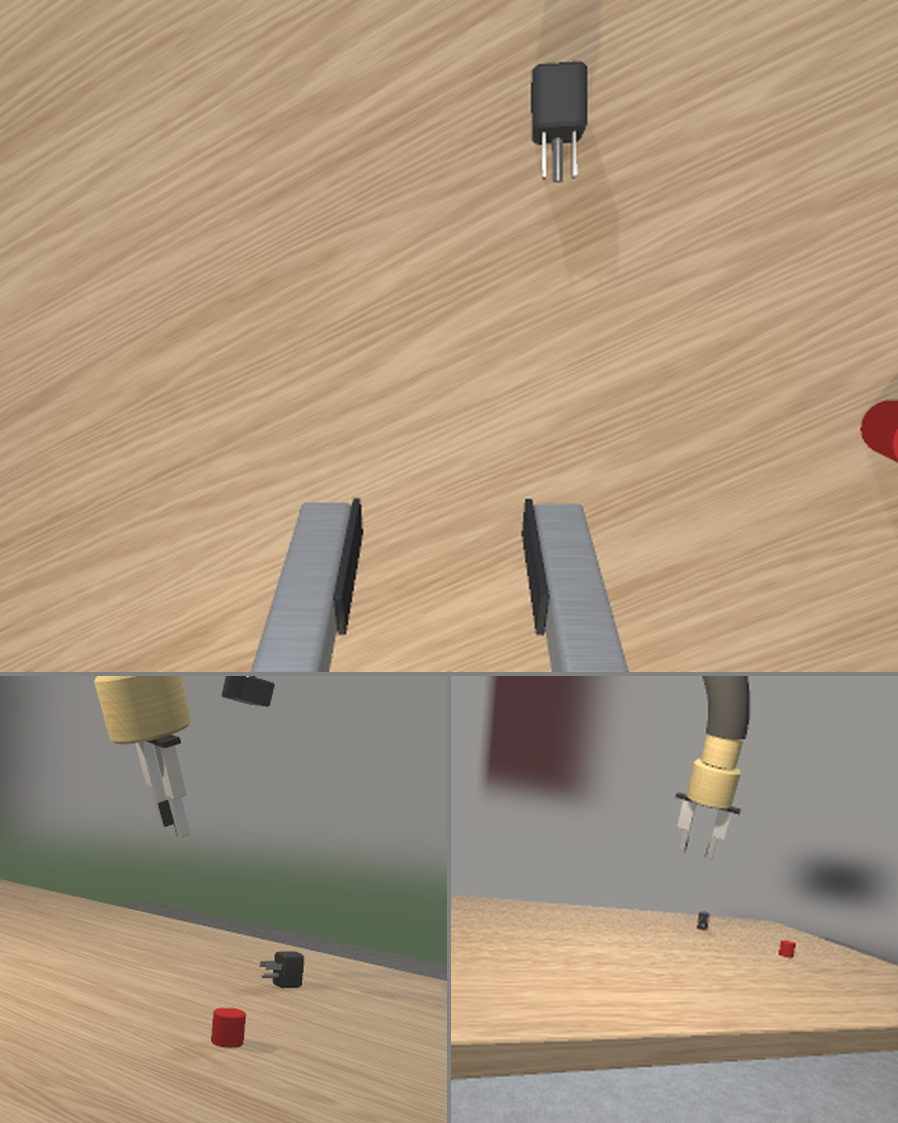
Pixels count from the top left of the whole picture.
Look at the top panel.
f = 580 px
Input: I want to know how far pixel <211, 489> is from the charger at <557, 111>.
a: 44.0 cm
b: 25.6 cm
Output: b
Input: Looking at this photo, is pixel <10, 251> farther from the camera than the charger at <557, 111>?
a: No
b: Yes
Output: b
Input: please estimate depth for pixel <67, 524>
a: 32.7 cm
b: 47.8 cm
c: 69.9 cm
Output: a
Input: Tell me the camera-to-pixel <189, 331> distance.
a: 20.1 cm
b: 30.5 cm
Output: b
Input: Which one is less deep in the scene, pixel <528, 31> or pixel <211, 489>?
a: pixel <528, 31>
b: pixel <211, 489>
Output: a
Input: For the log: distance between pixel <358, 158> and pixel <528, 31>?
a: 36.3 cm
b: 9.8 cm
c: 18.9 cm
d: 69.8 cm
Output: b
